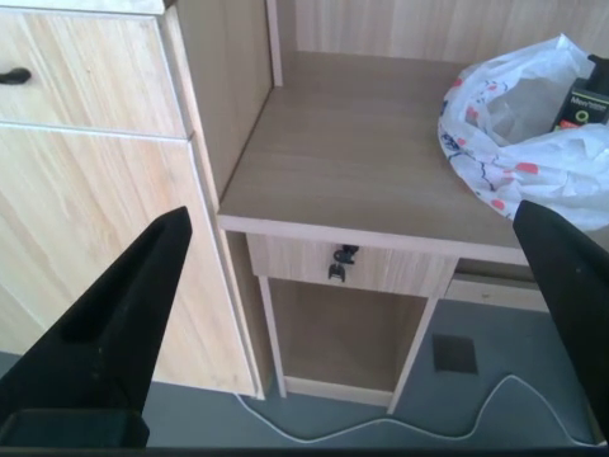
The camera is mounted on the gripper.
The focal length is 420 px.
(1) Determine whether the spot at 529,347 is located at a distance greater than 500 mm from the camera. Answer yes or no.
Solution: yes
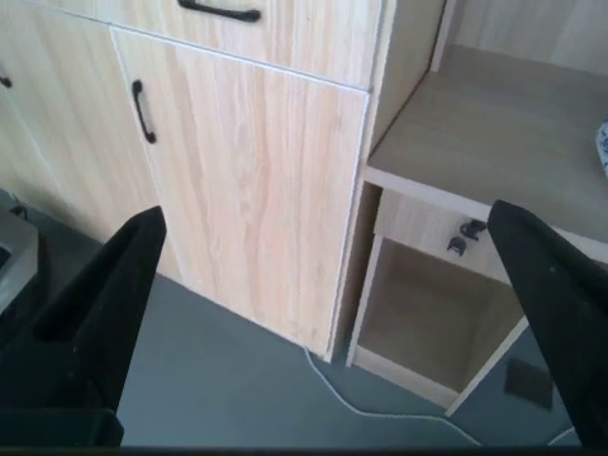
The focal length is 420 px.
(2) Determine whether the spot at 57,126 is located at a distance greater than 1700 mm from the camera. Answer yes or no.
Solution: no
